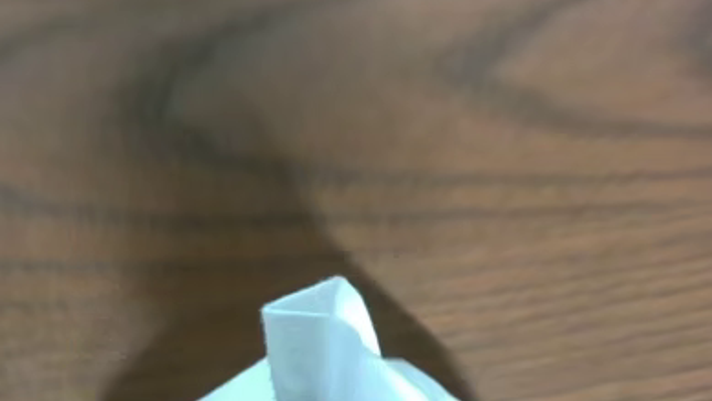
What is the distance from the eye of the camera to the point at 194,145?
0.196 metres

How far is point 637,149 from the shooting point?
0.744 ft

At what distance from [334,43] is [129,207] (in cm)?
9.0

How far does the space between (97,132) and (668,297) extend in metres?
0.207

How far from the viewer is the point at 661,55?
9.25 inches

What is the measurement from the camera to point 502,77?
0.221m

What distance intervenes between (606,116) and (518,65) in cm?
3.7

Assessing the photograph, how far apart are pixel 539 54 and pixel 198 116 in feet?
0.410

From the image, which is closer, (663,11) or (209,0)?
(209,0)

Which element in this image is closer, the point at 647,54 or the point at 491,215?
the point at 491,215

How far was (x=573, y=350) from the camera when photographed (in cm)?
21.0

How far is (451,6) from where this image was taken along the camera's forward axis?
8.74 inches

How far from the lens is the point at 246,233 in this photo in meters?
0.195

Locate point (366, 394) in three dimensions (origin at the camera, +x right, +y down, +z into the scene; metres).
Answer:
(0.003, 0.062, 0.188)

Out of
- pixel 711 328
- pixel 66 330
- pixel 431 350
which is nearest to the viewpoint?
pixel 66 330

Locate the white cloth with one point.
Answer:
(315, 348)

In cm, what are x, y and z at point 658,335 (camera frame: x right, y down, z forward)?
(10.6, 4.8, 21.6)

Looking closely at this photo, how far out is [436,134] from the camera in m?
0.213
